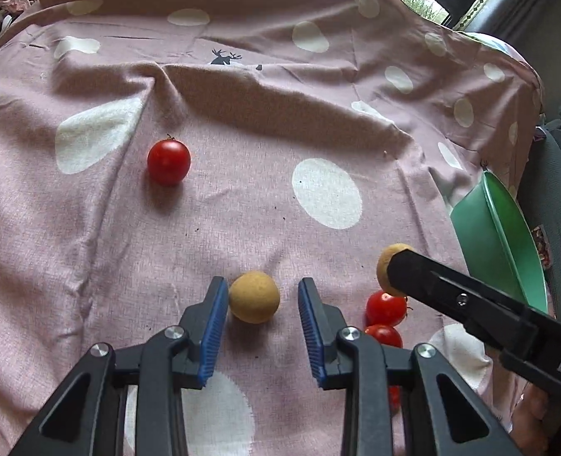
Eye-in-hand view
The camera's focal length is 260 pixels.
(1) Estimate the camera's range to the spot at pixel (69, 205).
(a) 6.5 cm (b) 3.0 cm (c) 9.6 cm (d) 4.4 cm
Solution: c
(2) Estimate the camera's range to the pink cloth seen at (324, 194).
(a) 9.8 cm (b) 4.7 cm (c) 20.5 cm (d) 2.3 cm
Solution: c
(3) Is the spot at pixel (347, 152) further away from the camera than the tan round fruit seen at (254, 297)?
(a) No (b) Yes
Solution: b
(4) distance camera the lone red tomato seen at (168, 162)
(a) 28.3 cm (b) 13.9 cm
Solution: b
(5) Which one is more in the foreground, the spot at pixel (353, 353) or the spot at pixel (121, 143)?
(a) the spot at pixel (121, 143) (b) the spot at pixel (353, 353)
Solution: b
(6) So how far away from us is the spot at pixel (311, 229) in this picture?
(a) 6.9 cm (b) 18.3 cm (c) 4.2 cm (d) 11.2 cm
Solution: b
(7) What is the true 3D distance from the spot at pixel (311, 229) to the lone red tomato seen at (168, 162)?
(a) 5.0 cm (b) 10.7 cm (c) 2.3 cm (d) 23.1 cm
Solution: b
